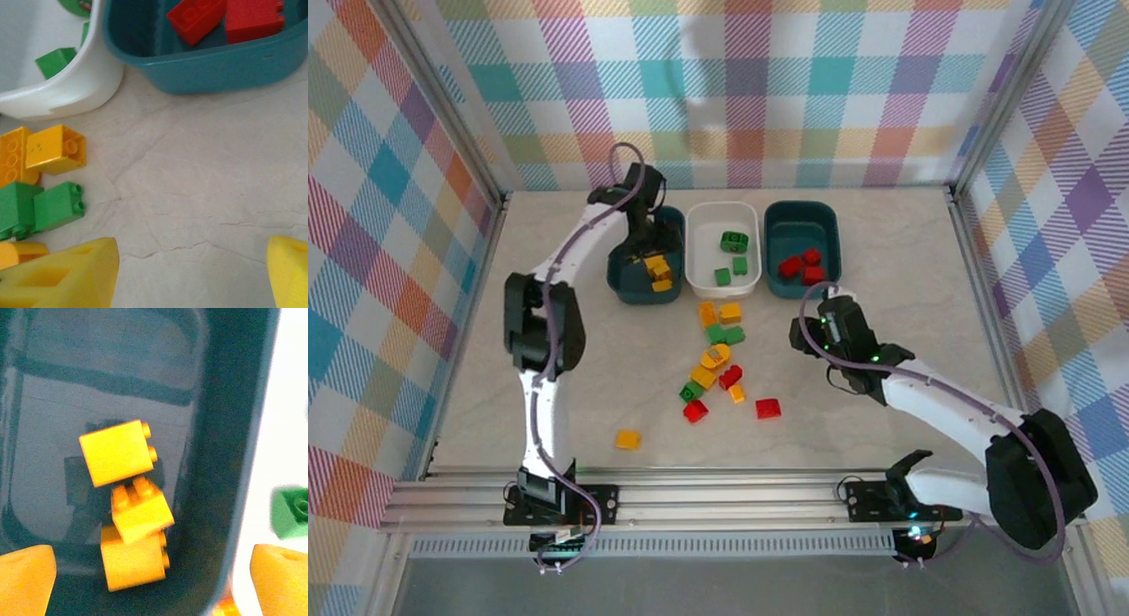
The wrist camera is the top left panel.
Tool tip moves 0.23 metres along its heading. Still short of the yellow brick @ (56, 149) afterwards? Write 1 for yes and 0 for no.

0

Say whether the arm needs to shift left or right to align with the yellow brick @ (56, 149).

left

